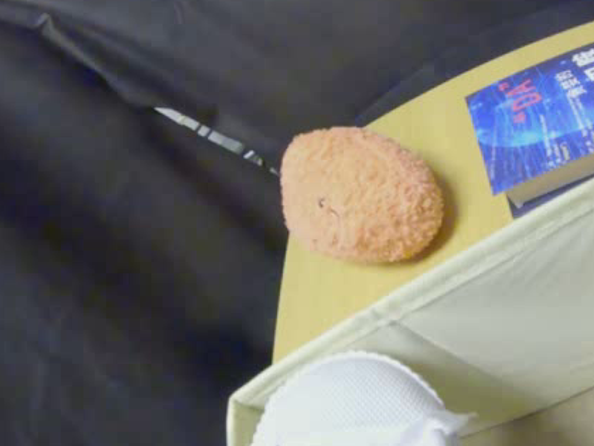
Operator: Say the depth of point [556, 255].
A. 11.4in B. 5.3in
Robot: B. 5.3in
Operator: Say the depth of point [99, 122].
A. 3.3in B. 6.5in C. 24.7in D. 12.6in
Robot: C. 24.7in
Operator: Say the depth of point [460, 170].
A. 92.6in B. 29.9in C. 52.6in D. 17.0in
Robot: D. 17.0in
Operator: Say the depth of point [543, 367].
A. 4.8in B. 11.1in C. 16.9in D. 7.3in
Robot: D. 7.3in
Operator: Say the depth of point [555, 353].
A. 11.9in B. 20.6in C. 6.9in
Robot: C. 6.9in
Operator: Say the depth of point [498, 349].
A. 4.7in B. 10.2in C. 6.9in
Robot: C. 6.9in
